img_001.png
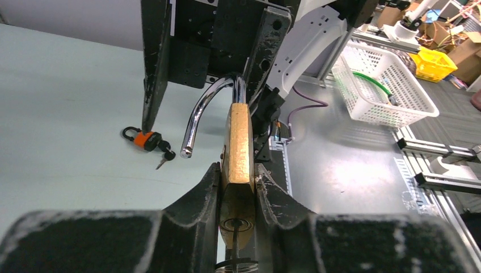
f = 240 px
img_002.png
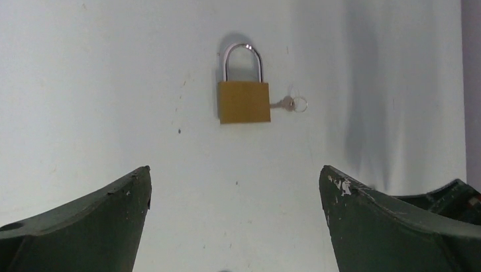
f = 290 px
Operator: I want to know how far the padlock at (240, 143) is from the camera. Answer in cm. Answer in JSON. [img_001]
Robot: {"result_cm": 10.8}
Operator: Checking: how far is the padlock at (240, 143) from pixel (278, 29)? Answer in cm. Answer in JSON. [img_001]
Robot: {"result_cm": 12.9}
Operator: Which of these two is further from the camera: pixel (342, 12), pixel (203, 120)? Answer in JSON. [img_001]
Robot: {"result": "pixel (203, 120)"}
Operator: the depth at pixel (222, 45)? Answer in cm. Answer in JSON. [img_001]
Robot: {"result_cm": 21.9}
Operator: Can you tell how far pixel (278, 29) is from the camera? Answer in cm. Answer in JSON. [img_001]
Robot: {"result_cm": 19.6}
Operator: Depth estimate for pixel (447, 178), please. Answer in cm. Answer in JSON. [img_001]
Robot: {"result_cm": 66.5}
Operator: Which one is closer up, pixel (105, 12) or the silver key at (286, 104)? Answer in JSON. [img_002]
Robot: {"result": "pixel (105, 12)"}
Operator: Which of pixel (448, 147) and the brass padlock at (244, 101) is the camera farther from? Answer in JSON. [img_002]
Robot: {"result": "pixel (448, 147)"}
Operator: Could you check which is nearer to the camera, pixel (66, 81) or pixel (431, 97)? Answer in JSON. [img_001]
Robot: {"result": "pixel (66, 81)"}
